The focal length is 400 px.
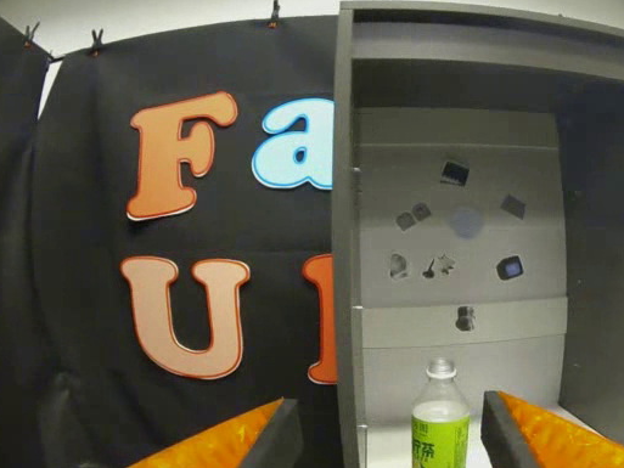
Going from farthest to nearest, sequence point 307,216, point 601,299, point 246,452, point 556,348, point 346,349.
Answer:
point 307,216 → point 556,348 → point 601,299 → point 346,349 → point 246,452

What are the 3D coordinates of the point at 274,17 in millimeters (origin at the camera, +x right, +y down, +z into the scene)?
(-134, -668, 918)

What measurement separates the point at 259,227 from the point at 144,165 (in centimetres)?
36.3

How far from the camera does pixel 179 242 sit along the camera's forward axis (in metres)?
0.870

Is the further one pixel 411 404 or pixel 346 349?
pixel 411 404

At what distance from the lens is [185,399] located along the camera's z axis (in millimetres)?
834

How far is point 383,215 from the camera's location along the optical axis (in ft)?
2.126

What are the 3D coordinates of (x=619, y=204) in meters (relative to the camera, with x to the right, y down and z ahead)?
(0.425, -0.046, 0.418)

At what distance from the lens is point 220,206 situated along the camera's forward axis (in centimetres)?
86.6

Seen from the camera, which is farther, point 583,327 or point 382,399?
point 382,399

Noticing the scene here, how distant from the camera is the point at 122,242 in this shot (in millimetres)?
895

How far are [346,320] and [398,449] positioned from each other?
13.59 inches

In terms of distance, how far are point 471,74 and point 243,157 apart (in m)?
0.578

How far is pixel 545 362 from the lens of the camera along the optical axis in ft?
1.864

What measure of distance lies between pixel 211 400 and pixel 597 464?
0.897 metres

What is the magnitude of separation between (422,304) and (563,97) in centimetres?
45.2

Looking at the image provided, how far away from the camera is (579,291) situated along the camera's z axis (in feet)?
1.726

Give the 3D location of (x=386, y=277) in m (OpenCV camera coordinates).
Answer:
(0.122, 0.083, 0.635)

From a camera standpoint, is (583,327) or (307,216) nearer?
(583,327)

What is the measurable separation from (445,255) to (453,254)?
13 mm

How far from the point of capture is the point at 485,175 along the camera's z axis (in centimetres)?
62.9

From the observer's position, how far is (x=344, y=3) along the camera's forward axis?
37.2cm

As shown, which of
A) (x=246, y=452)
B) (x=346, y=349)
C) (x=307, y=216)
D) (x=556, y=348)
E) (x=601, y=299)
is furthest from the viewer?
(x=307, y=216)
